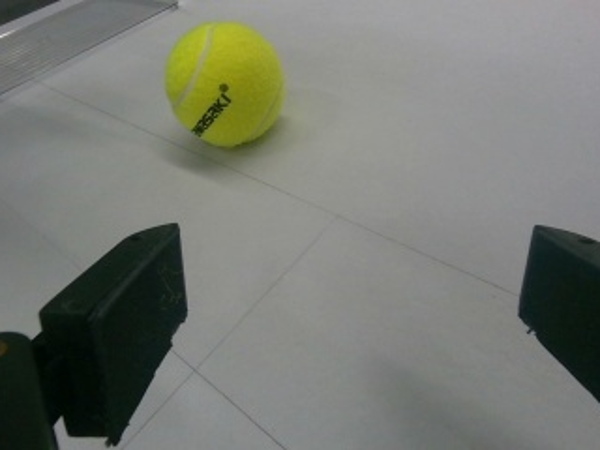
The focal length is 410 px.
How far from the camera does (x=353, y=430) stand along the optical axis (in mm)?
132

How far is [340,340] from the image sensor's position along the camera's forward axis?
15.4 cm

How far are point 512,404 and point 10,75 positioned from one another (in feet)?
1.532

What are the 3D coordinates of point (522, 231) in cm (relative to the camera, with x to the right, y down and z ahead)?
(9.6, 0.3, 17.2)

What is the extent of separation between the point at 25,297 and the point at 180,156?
0.111m

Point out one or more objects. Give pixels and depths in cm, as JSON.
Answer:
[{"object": "ball", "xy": [222, 85], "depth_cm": 20.6}]

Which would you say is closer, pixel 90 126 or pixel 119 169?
pixel 119 169

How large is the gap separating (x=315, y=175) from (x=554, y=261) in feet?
0.486

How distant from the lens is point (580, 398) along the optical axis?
0.413 ft

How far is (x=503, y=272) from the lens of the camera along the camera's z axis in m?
0.161

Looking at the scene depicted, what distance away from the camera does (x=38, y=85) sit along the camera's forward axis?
0.361 meters

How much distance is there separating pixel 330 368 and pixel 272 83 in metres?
0.148

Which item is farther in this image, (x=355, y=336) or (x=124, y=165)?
(x=124, y=165)

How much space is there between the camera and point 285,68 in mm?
307

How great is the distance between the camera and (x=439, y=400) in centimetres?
13.3

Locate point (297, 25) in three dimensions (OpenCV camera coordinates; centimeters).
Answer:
(-0.2, -17.7, 35.9)

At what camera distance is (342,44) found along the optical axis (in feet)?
1.045

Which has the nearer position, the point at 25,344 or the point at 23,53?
the point at 25,344
